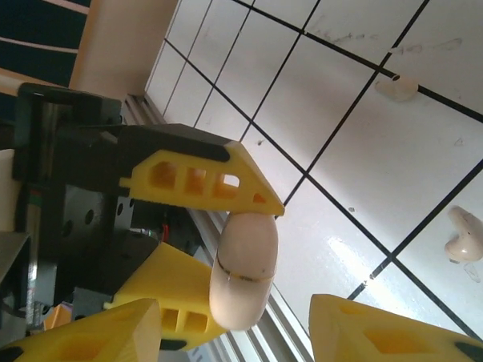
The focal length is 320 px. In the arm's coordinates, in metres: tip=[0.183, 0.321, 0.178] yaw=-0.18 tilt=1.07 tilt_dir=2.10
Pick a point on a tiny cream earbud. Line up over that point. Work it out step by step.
Tiny cream earbud: at (465, 247)
Spot straight below the gripper: (436, 292)
Error right in the image ≈ 0.021 m
Error up in the image ≈ 0.026 m
Image right, in the arm's axes = (cos(yaw), sin(yaw)) = (cos(-0.18), sin(-0.18)) = (0.984, -0.179)
Image up, in the arm's axes = (-sin(yaw), cos(yaw)) = (0.179, 0.984)
Move = error right × image right + error up × image up = 0.021 × (0.984, -0.179) + 0.026 × (0.179, 0.984) = (0.025, 0.022) m
Goal = tip + move = (0.183, 0.321) + (0.025, 0.022) = (0.208, 0.343) m
Distance to move = √(0.025² + 0.022²) = 0.033 m
Lined up to begin with (within 0.02 m)? 0.033 ≥ 0.02, so no
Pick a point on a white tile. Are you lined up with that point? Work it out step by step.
White tile: at (319, 82)
Spot straight below the gripper: (436, 292)
Error right in the image ≈ -0.060 m
Error up in the image ≈ 0.180 m
Image right, in the arm's axes = (cos(yaw), sin(yaw)) = (cos(-0.18), sin(-0.18)) = (0.984, -0.179)
Image up, in the arm's axes = (-sin(yaw), cos(yaw)) = (0.179, 0.984)
Move = error right × image right + error up × image up = -0.060 × (0.984, -0.179) + 0.180 × (0.179, 0.984) = (-0.027, 0.188) m
Goal = tip + move = (0.183, 0.321) + (-0.027, 0.188) = (0.156, 0.509) m
Distance to move = √((-0.027)² + 0.188²) = 0.190 m
Lined up (within 0.02 m)? 0.190 ≥ 0.02, so no
